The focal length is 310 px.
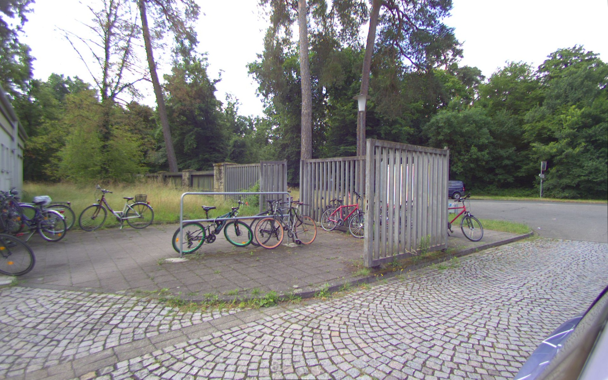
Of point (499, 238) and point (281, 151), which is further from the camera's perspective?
point (281, 151)

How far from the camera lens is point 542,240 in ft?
31.1

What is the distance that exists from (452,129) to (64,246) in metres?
40.7

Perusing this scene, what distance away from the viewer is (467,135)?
39272 mm

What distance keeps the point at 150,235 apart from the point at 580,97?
48.2 metres

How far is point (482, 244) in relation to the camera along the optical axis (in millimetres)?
7950

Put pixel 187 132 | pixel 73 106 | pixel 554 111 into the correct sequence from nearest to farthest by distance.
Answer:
1. pixel 73 106
2. pixel 554 111
3. pixel 187 132

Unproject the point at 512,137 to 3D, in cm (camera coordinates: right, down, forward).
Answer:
(2887, -642, 4278)

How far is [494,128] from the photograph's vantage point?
42.8 metres

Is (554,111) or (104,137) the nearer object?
(104,137)

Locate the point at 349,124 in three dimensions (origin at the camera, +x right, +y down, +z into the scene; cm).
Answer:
(638, -761, 4044)

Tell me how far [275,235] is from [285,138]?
34444 mm

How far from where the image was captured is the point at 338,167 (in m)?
9.53

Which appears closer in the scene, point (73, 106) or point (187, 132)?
point (73, 106)

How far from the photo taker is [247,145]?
47.7 m

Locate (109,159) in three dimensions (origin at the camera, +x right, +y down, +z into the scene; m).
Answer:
(-15.10, -2.08, 24.92)

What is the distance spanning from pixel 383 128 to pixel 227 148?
22453 mm

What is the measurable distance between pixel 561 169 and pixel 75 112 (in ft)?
163

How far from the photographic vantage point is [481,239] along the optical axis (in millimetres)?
8561

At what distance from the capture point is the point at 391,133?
1637 inches

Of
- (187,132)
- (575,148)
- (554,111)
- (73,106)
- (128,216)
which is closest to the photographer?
(128,216)

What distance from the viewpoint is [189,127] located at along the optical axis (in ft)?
171

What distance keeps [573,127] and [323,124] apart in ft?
93.7
